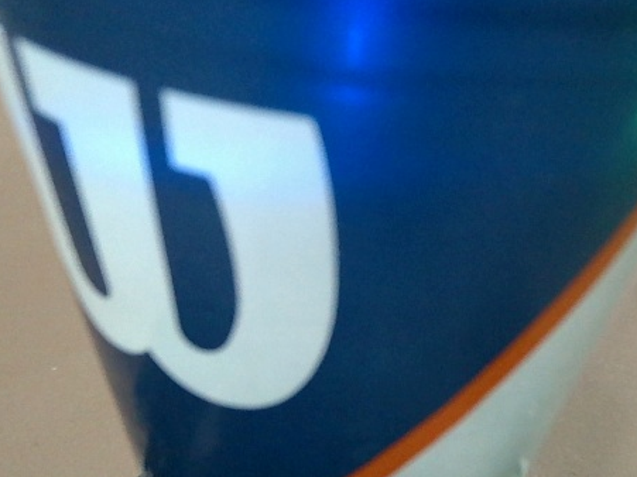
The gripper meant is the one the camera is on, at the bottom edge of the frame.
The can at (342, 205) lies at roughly 2.2 inches from the camera.
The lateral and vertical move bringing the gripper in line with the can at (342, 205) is 0.3 inches right and 3.1 inches up.
